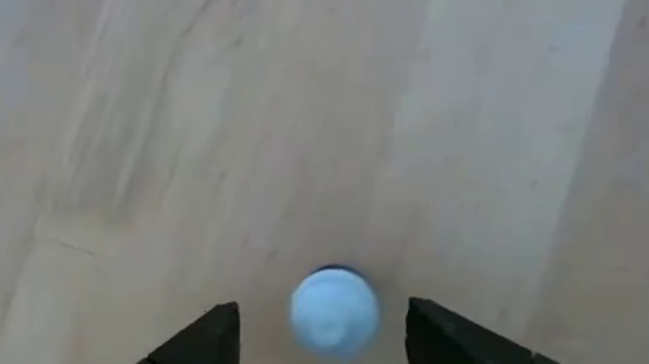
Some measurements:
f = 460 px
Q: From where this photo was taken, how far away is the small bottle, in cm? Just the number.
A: 10.3
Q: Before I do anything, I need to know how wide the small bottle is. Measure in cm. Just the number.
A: 2.1
